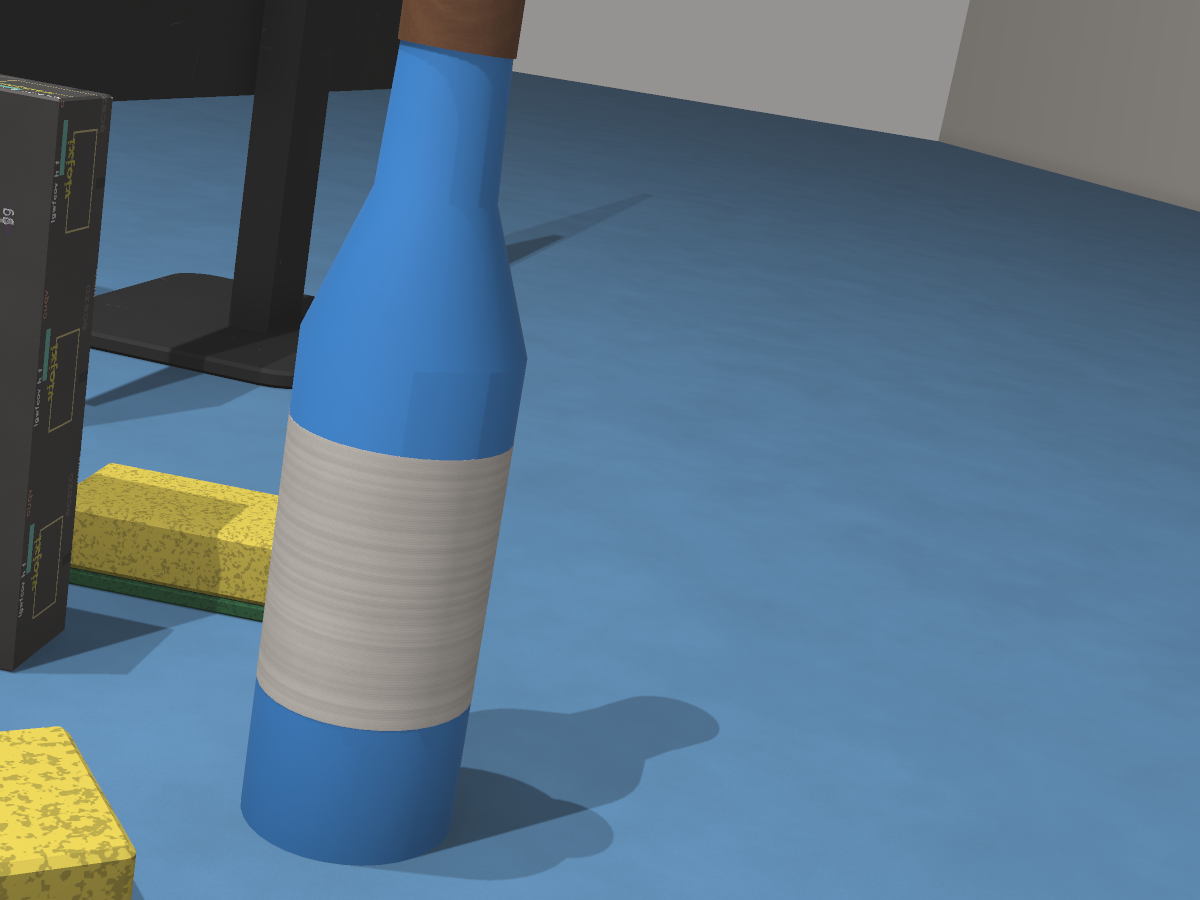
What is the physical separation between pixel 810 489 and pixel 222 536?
0.396 m

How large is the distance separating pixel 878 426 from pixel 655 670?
499 millimetres

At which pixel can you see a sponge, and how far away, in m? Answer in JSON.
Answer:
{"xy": [174, 540], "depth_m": 0.572}

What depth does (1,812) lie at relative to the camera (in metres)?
0.364

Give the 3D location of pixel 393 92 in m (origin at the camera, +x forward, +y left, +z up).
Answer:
(0.401, 0.051, 0.089)

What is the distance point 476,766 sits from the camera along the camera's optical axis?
49.9 centimetres

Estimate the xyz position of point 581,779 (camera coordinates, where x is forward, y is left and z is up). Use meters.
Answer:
(0.503, 0.006, -0.103)

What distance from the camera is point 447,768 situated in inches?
17.38

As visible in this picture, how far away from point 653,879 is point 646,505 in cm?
35.8

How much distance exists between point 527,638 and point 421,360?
230mm

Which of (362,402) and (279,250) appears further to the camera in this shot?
(279,250)

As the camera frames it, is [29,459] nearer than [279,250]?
Yes

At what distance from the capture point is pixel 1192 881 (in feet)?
1.665

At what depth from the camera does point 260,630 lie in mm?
570

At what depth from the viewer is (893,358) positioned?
1.312 meters

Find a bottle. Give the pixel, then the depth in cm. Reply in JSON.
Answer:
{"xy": [395, 470], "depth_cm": 40.2}

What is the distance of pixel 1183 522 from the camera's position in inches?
37.46

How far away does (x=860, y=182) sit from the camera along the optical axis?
3.080 meters

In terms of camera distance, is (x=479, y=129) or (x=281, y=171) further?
(x=281, y=171)
